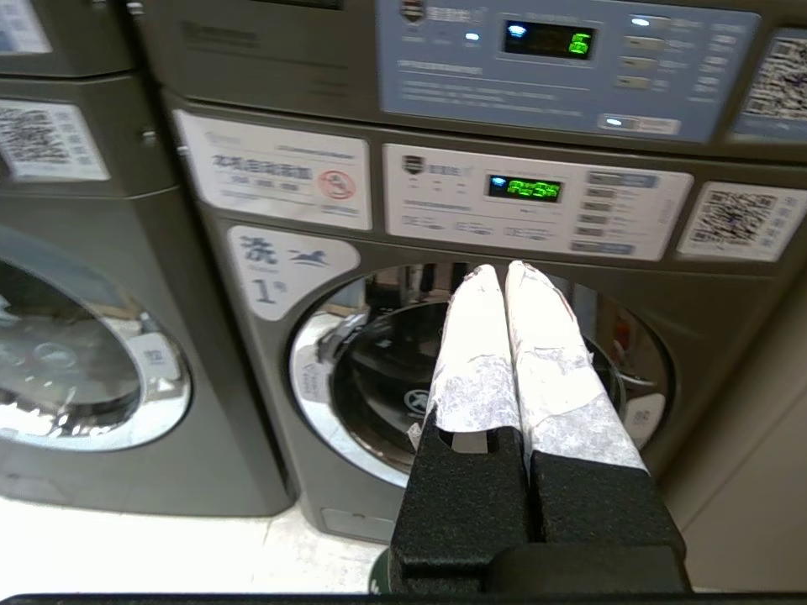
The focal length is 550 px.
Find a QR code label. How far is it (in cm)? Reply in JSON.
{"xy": [745, 221], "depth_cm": 53.0}
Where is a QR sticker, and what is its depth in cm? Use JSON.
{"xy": [804, 68], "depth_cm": 42.4}
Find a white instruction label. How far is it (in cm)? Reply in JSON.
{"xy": [277, 173], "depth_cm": 53.6}
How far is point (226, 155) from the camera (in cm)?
53.2
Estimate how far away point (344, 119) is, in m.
0.486
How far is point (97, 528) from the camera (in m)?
1.186
